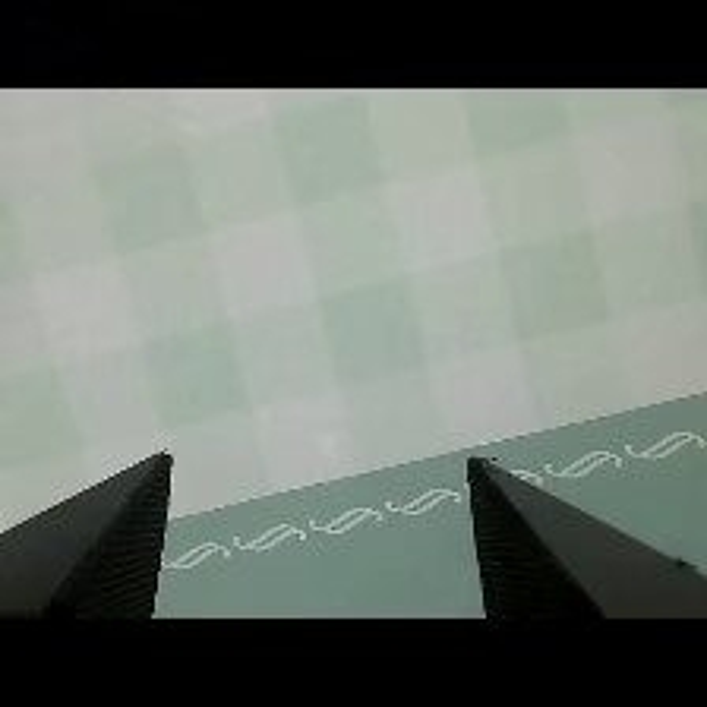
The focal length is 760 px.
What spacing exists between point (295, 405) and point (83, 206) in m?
0.124

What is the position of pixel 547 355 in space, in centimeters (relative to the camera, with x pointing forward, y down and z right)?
(31.9, -0.5, 9.2)

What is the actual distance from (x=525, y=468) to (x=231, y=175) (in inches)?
6.92

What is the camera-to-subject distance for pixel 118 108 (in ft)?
1.043

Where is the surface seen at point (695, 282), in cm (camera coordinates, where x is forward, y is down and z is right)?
(31.4, -3.5, 15.2)

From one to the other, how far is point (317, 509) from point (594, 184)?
0.588 feet

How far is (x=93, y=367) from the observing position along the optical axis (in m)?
0.328

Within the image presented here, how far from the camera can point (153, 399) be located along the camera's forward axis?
0.328m

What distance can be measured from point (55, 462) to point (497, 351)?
0.647 feet

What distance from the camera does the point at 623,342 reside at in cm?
31.7

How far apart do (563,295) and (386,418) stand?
9.0cm

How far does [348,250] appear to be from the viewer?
0.319 meters

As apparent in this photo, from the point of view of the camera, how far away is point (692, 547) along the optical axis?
323mm

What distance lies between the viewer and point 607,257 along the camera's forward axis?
31.4 cm

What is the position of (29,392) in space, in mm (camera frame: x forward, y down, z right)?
(330, 12, -131)

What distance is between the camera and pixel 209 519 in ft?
1.086

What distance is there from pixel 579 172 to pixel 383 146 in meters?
0.081

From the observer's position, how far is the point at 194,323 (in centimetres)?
32.5
